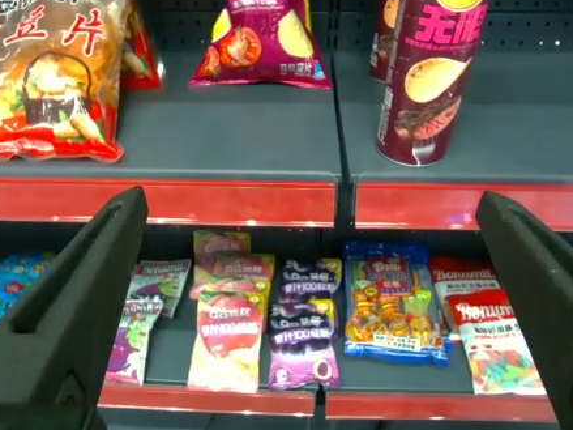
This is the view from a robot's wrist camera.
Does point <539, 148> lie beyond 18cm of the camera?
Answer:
Yes
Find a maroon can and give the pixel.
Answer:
<433, 66>
